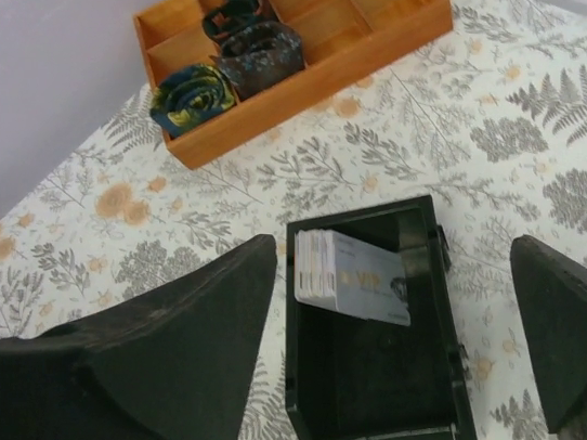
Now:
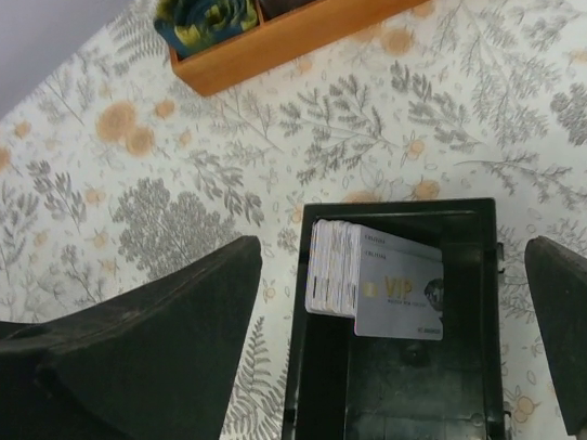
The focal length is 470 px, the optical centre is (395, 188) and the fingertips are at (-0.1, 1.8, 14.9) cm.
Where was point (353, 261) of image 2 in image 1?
[329, 256]
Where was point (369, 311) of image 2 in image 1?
[347, 294]
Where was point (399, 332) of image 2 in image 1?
[373, 314]
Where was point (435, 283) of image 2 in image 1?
[398, 280]
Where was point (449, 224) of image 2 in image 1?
[402, 229]
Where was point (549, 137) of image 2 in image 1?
[473, 159]
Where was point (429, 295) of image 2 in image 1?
[394, 288]
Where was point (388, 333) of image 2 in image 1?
[365, 314]
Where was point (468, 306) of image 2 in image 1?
[425, 296]
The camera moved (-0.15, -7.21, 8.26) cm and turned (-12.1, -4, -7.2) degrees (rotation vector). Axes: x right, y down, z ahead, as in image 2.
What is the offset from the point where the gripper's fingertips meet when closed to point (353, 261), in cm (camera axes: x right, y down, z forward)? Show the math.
Match in image 1: (329, 256)
Lens distortion: small
Corrected for the turn = (329, 256) rotated by (12.1, 4, 7.2) degrees = (361, 150)
Shift in y = 150 - 261 = -111 px
Pixels from centre = 150 - 188 = -38 px
Depth = (focal length * move down - pixels from centre * move ahead) / shift = (470 * (-7.21) - (-38) * 8.26) / (-111) = (-3388.7 - (-313.88)) / (-111) = -3074.82 / (-111) = 27.7 cm
Right of the camera = (x - centre x) * depth / focal length = (353 - 395) * 27.7 / 470 = -2.5 cm
Down from the camera = (y - centre y) * depth / focal length = (261 - 188) * 27.7 / 470 = 4.3 cm
Offset = (right, down, depth) - fingertips = (-2.5, 4.3, 27.7) - (-0.1, 1.8, 14.9) = (-2.4, 2.5, 12.8) cm
Between the fingers? no
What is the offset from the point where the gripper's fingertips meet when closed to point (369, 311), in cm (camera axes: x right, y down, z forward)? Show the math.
Match in image 1: (347, 294)
Lens distortion: small
Corrected for the turn = (347, 294) rotated by (12.1, 4, 7.2) degrees = (374, 188)
Shift in y = 188 - 311 = -123 px
Pixels from centre = 188 - 188 = 0 px
Depth = (focal length * move down - pixels from centre * move ahead) / shift = (470 * (-7.21) - 0 * 8.26) / (-123) = (-3388.7 - 0) / (-123) = -3388.7 / (-123) = 27.6 cm
Right of the camera = (x - centre x) * depth / focal length = (369 - 395) * 27.6 / 470 = -1.5 cm
Down from the camera = (y - centre y) * depth / focal length = (311 - 188) * 27.6 / 470 = 7.2 cm
Offset = (right, down, depth) - fingertips = (-1.5, 7.2, 27.6) - (-0.1, 1.8, 14.9) = (-1.4, 5.4, 12.7) cm
Between the fingers? no
